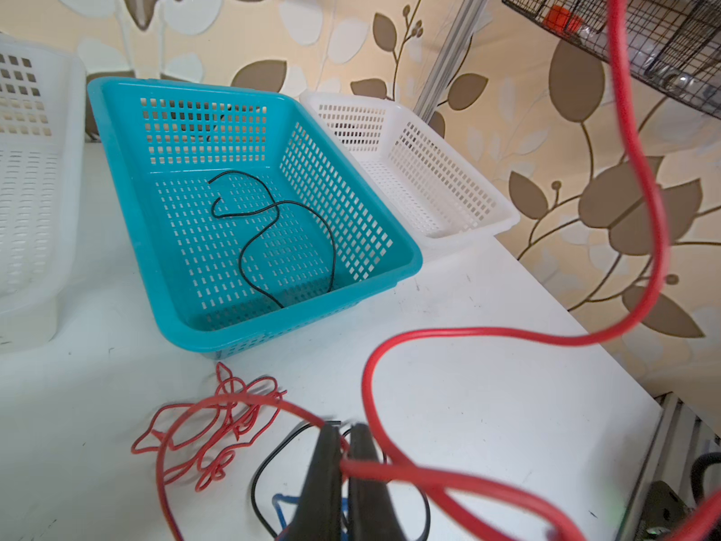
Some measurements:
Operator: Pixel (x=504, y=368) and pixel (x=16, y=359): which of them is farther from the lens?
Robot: pixel (x=504, y=368)
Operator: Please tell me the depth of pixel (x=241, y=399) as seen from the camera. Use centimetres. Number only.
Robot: 27.5
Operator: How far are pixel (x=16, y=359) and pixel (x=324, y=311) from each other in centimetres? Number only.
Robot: 25.3
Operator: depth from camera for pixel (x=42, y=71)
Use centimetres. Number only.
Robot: 32.5
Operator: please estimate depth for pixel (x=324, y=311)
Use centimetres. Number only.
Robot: 24.7
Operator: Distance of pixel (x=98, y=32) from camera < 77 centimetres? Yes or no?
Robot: yes
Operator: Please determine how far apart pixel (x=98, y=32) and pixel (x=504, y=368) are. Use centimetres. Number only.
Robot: 66.7
